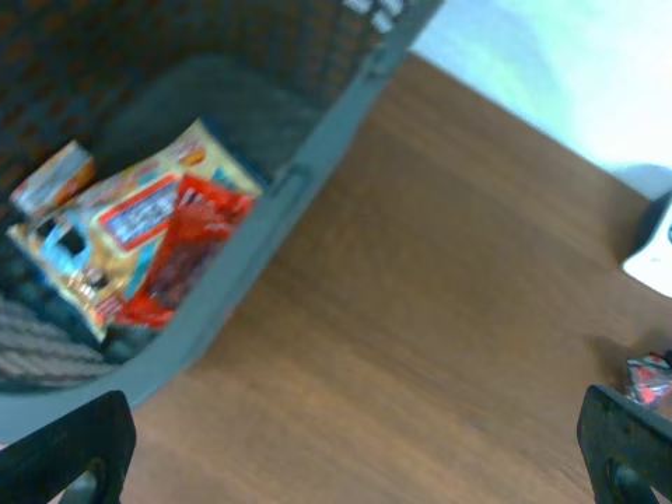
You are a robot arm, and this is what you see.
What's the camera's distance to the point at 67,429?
The point at 67,429 sits about 77 millimetres away.
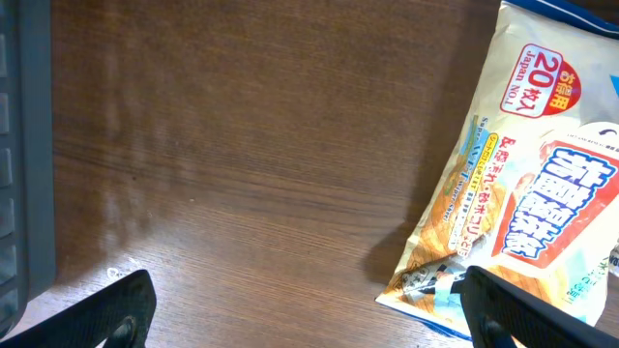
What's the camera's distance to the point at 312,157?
The point at 312,157 sits about 237 millimetres away.
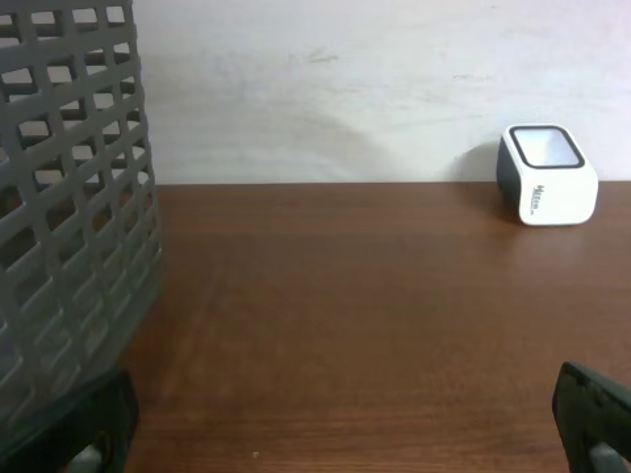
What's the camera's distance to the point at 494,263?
The point at 494,263 sits about 429 millimetres away.
